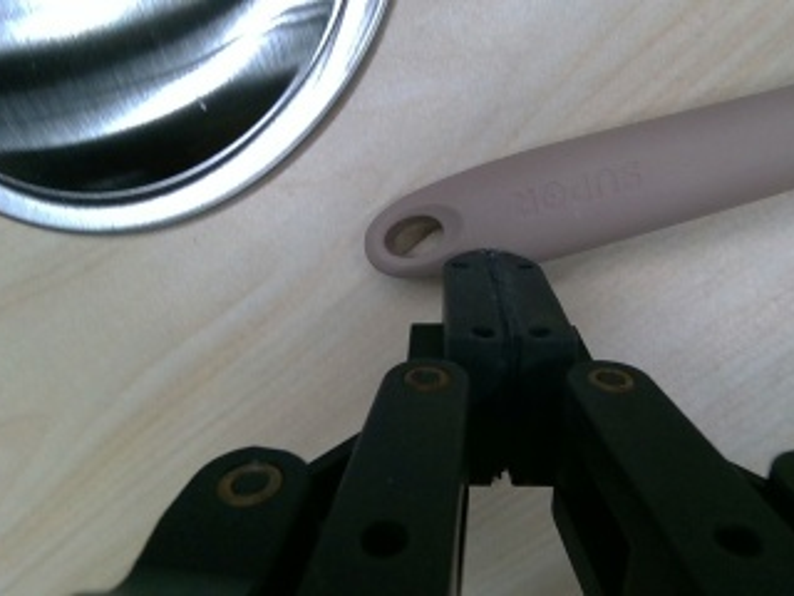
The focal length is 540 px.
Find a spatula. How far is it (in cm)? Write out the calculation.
Pixel: (695, 155)
Edge pixels: (663, 118), (688, 219)
Span in the image = √((688 - 663)² + (219 - 118)²) = 104 px
Actual span ≈ 2.1 cm
Depth = focal length · actual span / span in the image = 540 · 2.1 / 104 = 10.9 cm
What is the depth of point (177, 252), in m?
0.13
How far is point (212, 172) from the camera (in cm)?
12.3
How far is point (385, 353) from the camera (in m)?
0.12
